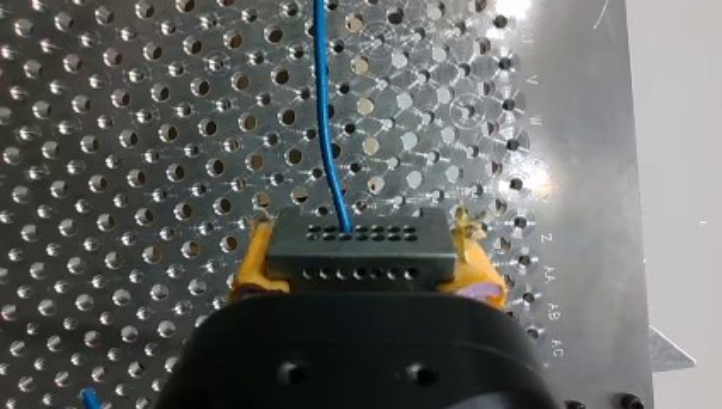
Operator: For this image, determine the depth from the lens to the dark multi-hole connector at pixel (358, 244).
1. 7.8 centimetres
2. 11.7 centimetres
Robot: 2. 11.7 centimetres
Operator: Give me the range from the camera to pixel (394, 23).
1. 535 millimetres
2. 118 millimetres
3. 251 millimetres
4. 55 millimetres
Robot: 3. 251 millimetres
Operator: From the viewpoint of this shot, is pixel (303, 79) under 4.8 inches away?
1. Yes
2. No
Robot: 2. No
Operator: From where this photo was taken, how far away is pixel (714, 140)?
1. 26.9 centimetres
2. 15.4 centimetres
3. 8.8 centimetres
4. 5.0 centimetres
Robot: 1. 26.9 centimetres
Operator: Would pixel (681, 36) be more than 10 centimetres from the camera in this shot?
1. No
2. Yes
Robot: 2. Yes
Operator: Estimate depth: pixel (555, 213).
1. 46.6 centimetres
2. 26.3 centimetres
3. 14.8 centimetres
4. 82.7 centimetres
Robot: 2. 26.3 centimetres
